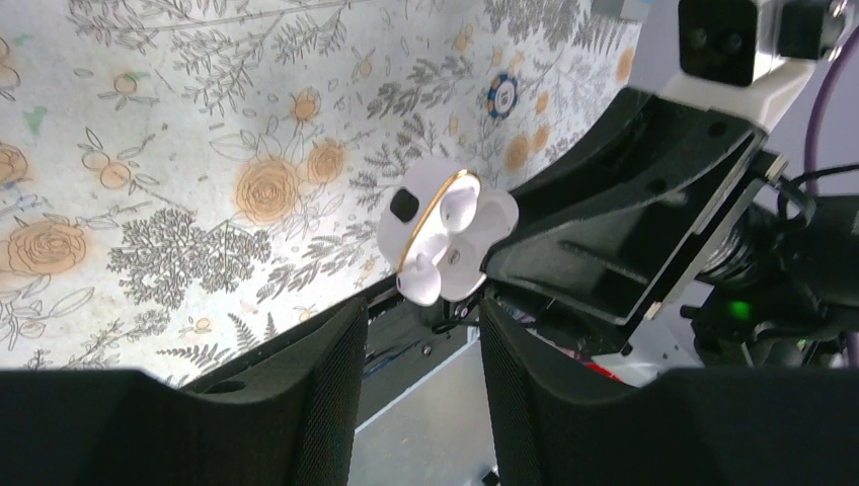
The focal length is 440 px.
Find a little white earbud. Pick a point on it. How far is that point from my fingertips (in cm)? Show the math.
Where the fingertips would meet: at (425, 302), depth ≈ 14.9 cm
Little white earbud: at (457, 208), depth ≈ 17.6 cm
Forward = object depth − fingertip depth = 17.6 − 14.9 = 2.7 cm
Right of the fingertips ≈ 1.3 cm
Down from the fingertips ≈ -3.5 cm
Straight-line distance = √(forward² + right² + down²) = √(2.7² + 1.3² + (-3.5)²) = 4.6 cm
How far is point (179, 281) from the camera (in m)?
0.245
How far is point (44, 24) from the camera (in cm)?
16.7
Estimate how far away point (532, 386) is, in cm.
7.3
